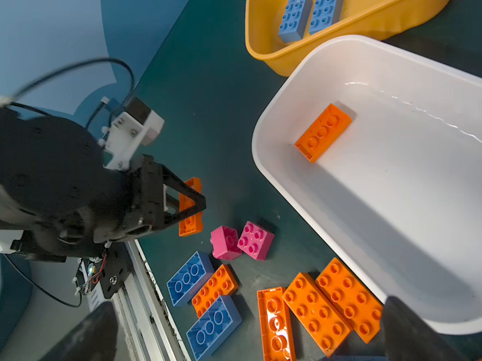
how long the blue rectangular brick seen at [214, 325] is? I need it in centimeters. Number only. -> 7.3
the depth at the small pink brick seen at [255, 240]? I need it in centimeters. Number only. -> 32.5
Measure the width of the small pink brick seen at [255, 240] from the image. I need it in centimeters. Number only. -> 3.7
What's the grasp width for the blue rectangular brick seen at [214, 325]? I need it in centimeters. Number only. -> 3.9
